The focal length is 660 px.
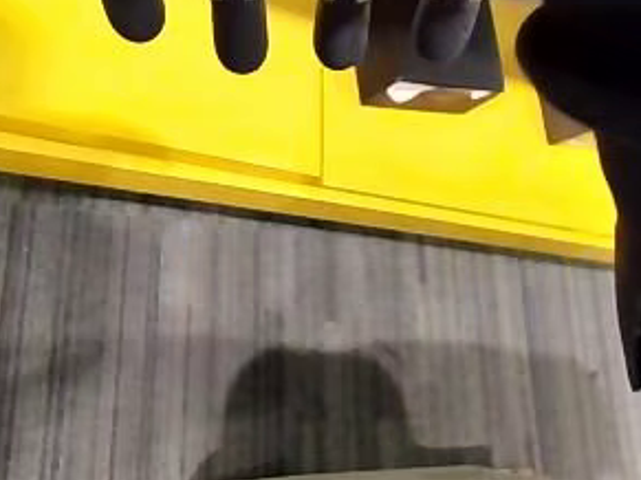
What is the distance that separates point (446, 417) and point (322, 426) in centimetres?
14.0

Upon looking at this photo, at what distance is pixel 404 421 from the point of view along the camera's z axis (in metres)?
0.687

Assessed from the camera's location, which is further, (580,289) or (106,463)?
(580,289)

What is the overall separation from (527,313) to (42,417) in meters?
0.509

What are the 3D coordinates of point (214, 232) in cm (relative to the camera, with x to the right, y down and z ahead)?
(-9.9, -0.8, 63.6)

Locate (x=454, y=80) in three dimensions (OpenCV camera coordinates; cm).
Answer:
(10.0, -11.9, 48.2)

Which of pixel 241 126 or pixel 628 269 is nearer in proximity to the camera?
pixel 628 269

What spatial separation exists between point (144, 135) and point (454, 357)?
443 mm

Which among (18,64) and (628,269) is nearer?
(628,269)

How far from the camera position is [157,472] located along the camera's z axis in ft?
1.920

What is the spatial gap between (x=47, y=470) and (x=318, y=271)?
0.275 meters

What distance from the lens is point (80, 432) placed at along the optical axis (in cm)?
56.5

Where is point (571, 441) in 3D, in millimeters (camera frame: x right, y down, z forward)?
(285, 227, 771)

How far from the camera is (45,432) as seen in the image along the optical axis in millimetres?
556

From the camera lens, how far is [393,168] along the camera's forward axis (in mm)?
483

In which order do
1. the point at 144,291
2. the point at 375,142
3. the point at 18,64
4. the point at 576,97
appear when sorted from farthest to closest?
1. the point at 144,291
2. the point at 375,142
3. the point at 18,64
4. the point at 576,97

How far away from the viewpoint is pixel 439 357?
71.8cm

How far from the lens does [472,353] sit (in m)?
0.736

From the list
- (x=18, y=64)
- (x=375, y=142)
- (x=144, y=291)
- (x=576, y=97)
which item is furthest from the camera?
(x=144, y=291)

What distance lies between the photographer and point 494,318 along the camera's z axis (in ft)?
2.490

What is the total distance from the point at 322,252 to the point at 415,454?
0.219 meters

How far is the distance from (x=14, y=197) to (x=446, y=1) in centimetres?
50.2

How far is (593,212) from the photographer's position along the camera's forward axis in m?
0.563
